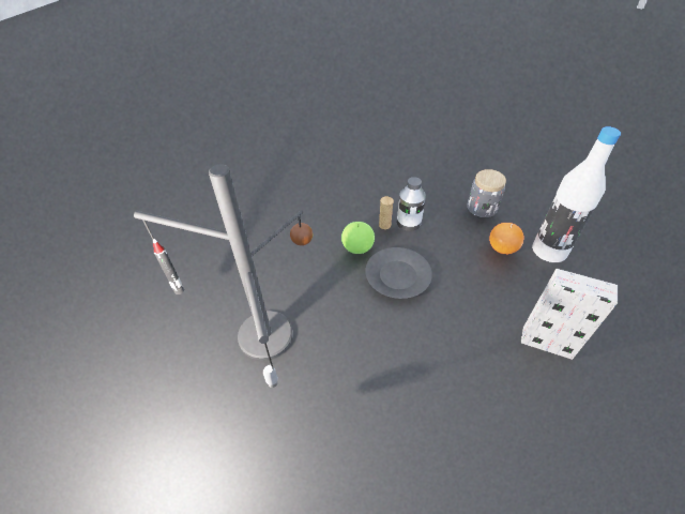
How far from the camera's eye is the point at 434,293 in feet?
2.897

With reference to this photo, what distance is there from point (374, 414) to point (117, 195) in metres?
0.862

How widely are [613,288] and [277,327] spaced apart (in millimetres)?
575

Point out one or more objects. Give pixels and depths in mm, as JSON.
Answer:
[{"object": "cylinder", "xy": [385, 212], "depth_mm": 970}, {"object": "bottle", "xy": [411, 206], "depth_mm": 948}, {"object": "plate", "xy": [398, 272], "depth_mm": 917}, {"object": "marker", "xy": [168, 268], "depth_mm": 701}]

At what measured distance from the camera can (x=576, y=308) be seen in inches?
27.10

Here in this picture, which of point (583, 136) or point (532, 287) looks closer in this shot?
point (532, 287)

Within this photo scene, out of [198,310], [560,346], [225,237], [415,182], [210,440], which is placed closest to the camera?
[225,237]

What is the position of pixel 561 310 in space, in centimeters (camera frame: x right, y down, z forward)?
(36.1, 8.7, 70.3)

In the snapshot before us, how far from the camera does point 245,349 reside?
2.584ft

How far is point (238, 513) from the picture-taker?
62.4 cm

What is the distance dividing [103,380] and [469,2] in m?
2.143

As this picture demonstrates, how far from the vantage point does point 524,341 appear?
795 millimetres

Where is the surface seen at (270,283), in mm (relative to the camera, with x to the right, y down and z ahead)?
(-154, 56, 908)

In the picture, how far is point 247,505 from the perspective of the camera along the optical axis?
63.1 centimetres

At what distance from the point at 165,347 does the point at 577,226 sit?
841 mm

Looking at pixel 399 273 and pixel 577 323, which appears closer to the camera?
pixel 577 323

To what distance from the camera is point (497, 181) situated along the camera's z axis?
0.973 meters

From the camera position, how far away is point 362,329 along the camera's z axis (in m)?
0.829
